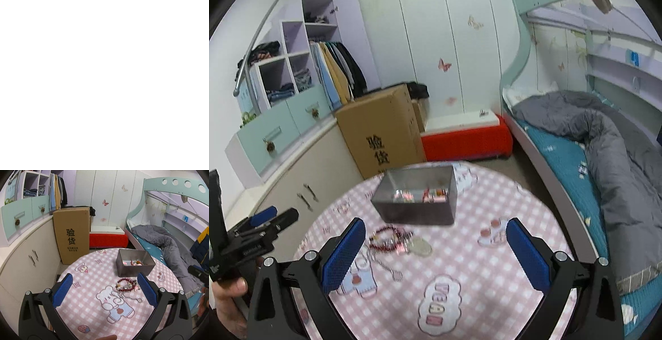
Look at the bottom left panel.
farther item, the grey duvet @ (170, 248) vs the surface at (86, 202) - the surface at (86, 202)
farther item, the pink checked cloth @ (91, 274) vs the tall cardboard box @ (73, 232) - the tall cardboard box
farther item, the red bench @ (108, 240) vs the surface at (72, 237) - the red bench @ (108, 240)
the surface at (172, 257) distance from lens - 679 mm
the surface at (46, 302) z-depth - 46 mm
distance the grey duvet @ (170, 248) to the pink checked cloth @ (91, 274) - 1049 mm
